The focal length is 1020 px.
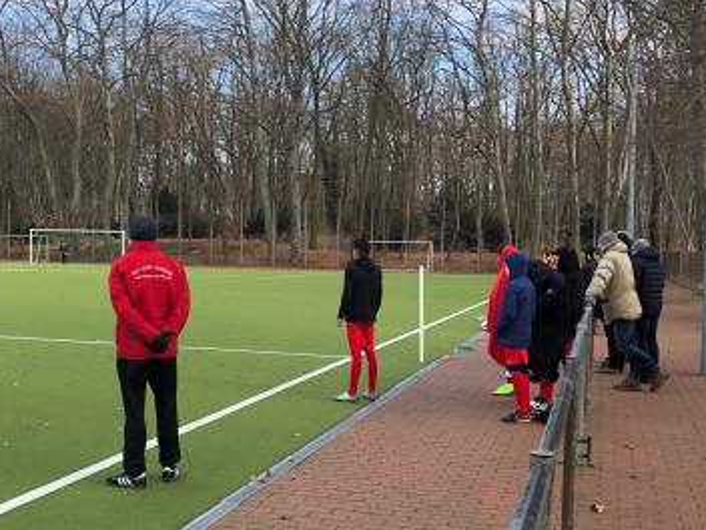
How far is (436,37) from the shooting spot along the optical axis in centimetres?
5970

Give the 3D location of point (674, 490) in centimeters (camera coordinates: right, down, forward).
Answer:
(235, 165, 754)

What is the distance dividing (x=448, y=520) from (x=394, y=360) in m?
8.90

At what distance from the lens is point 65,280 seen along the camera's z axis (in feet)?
126

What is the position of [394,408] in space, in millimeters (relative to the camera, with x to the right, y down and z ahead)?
(434, 1523, 10799)

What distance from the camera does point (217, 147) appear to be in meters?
70.5

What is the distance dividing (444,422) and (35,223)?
7027 centimetres

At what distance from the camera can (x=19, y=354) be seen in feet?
48.4

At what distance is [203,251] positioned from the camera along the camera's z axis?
6572cm

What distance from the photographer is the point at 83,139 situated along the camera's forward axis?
68.8 m

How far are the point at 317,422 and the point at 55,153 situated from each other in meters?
68.5

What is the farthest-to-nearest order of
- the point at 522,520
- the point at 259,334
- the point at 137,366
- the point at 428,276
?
the point at 428,276
the point at 259,334
the point at 137,366
the point at 522,520

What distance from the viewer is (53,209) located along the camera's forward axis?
68.3 meters

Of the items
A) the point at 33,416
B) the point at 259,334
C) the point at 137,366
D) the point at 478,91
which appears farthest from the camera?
the point at 478,91

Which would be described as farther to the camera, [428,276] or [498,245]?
[498,245]

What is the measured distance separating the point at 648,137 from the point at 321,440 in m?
36.1

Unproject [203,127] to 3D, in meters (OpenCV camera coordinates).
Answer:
(-10.01, -9.19, 68.11)

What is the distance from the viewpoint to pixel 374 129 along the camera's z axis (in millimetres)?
67289

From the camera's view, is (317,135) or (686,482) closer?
(686,482)

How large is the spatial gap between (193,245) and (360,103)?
14417 mm

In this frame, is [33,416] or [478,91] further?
[478,91]

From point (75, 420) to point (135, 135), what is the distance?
61.2 m

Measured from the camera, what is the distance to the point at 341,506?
672 cm
